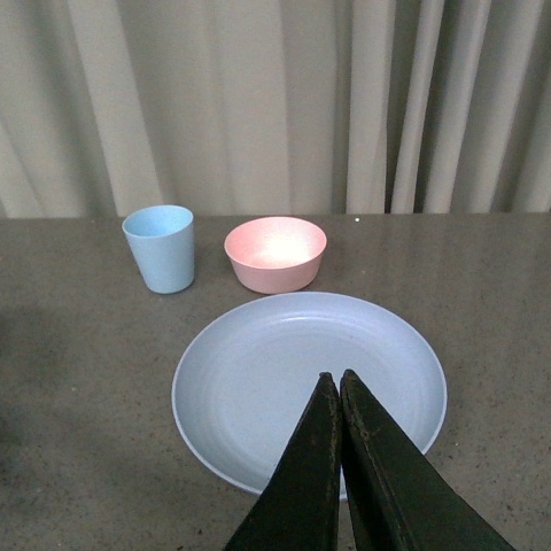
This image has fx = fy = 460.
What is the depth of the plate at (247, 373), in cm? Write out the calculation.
Real size ≈ 22.0 cm
Edge pixels: (174, 416), (433, 353)
Size in pixels = √((433 - 174)² + (416 - 353)²) = 267 px
Distance from the camera = focal length · real size / size in pixels = 460 · 22.0 / 267 = 37.9 cm
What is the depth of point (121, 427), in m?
0.371
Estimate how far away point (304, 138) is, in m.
0.636
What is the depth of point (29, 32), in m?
0.561
